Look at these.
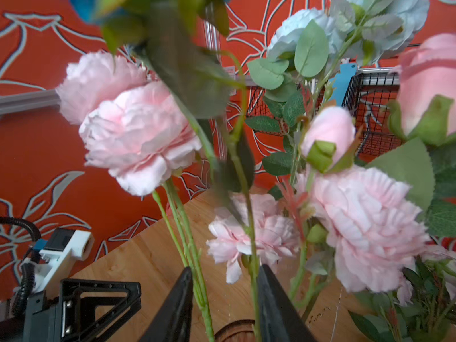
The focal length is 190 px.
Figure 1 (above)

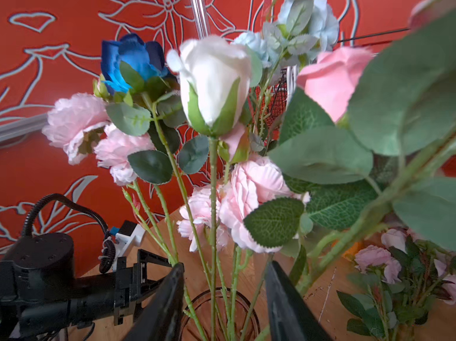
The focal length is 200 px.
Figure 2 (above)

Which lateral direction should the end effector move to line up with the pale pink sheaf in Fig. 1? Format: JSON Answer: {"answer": "left"}
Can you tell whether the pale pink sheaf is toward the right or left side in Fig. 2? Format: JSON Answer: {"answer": "left"}
